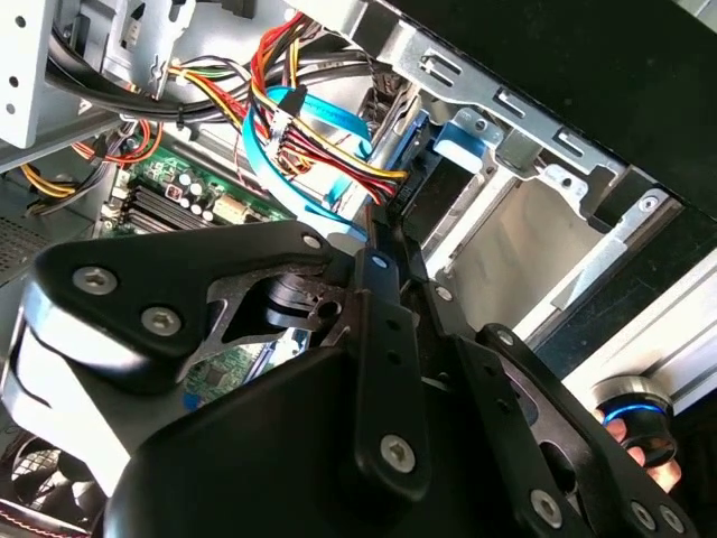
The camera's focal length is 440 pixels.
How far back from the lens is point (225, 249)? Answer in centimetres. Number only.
9.4

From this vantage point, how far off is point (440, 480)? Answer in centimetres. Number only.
7.2

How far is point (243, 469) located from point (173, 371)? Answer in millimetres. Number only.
20

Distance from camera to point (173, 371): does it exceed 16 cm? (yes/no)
no

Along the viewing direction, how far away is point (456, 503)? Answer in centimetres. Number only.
6.9

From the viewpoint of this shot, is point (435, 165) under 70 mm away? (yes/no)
no

